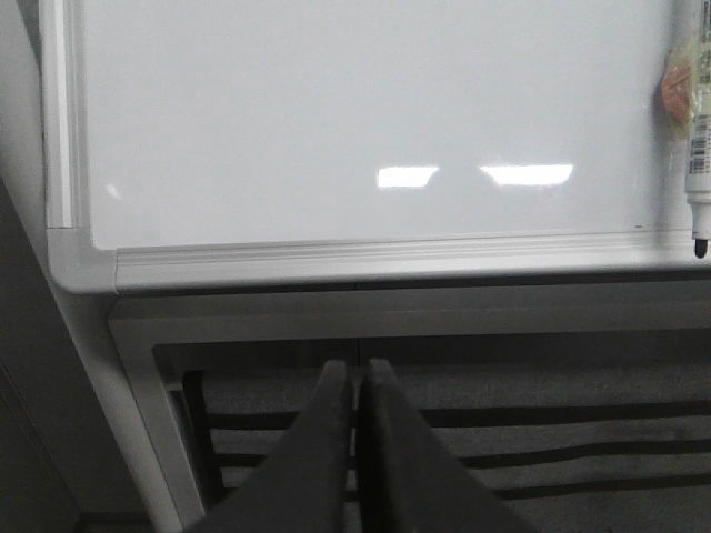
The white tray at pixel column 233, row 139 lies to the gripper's left.
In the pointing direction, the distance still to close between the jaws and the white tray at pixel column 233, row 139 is 16 cm.
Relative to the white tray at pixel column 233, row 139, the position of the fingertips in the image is lower.
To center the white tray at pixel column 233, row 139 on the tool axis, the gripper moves 5 cm left and 3 cm up.
